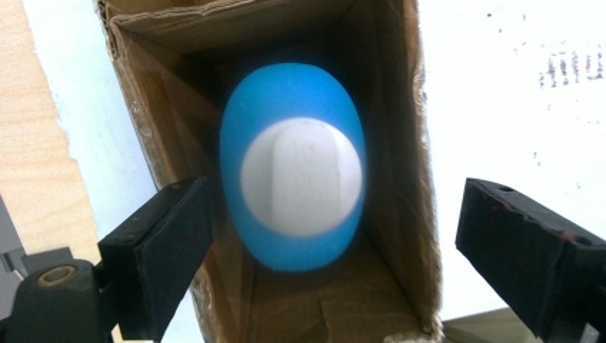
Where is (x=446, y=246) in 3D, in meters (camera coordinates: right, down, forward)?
(0.141, 0.073, 0.304)

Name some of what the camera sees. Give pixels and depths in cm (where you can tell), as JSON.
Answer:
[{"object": "box", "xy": [408, 215], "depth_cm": 13.4}, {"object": "blue bottle", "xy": [293, 167]}]

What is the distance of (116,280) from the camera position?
6.3cm

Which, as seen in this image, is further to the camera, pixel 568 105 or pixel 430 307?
pixel 568 105

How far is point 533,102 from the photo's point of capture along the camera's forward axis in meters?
0.282

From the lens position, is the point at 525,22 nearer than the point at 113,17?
No

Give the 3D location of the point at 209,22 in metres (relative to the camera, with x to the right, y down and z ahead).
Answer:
(-0.035, -0.057, 0.116)

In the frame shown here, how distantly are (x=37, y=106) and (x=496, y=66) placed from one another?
401mm

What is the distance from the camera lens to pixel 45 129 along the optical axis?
0.269 m

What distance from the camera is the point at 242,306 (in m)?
0.157

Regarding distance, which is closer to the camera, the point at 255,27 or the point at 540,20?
the point at 255,27

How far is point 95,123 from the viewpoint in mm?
263

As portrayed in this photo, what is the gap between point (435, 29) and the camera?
0.263 m

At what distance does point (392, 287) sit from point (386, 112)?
0.088m

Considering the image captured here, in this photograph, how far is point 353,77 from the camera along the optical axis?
0.593ft

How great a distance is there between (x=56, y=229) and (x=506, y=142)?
431 mm

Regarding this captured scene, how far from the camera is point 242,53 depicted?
0.701ft

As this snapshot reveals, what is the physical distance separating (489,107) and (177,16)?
27.6cm
